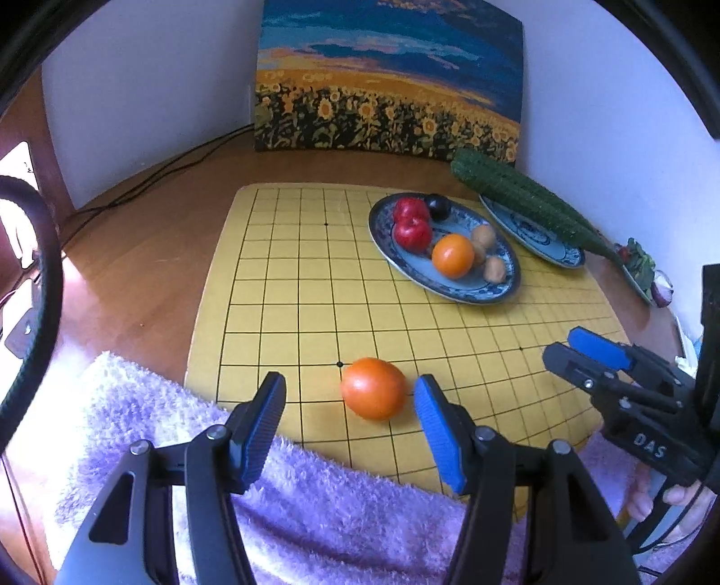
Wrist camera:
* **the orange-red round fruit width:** 0.035 meters
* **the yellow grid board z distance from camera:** 0.188 meters
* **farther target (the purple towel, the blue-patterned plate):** the blue-patterned plate
